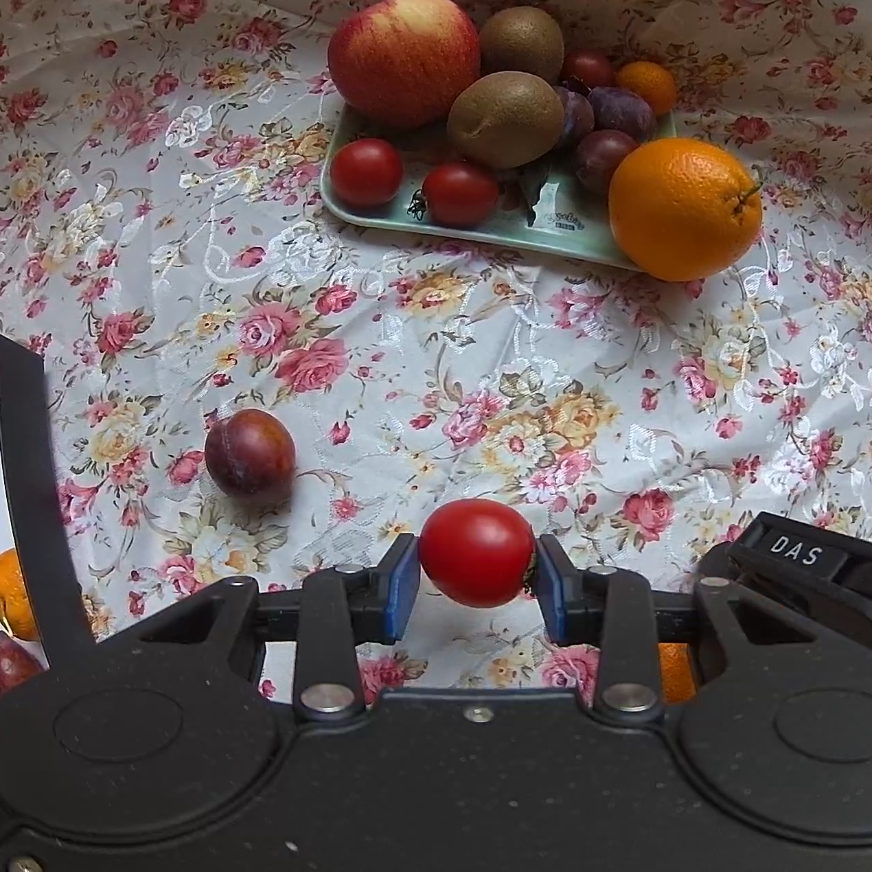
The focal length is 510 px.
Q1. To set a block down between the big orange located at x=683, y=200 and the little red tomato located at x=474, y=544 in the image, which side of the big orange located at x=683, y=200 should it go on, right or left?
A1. Left.

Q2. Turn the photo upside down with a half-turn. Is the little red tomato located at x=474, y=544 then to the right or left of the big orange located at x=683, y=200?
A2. Right.

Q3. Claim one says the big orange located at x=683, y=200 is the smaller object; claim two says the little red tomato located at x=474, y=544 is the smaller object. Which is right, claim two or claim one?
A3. Claim two.

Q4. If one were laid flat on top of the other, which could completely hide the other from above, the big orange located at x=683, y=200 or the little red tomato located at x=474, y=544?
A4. The big orange.

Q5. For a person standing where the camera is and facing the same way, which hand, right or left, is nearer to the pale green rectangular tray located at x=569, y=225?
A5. Right.

